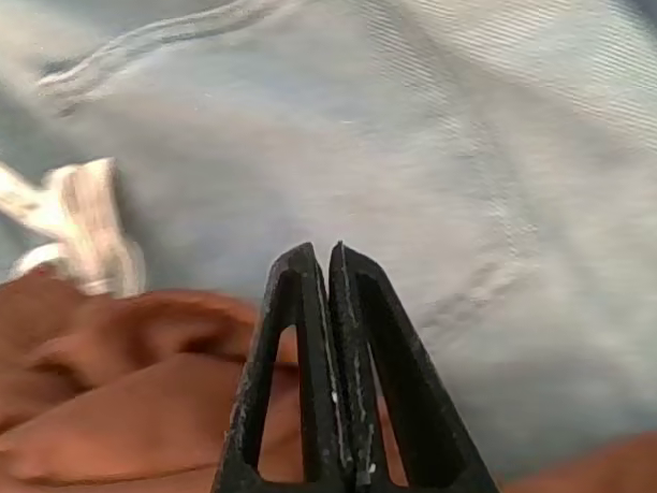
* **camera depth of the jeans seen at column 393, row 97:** 7.8 inches
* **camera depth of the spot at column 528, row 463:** 9.2 inches
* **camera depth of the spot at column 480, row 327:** 8.5 inches
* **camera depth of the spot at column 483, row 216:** 8.0 inches
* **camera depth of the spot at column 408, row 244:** 8.4 inches
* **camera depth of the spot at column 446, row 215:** 8.1 inches
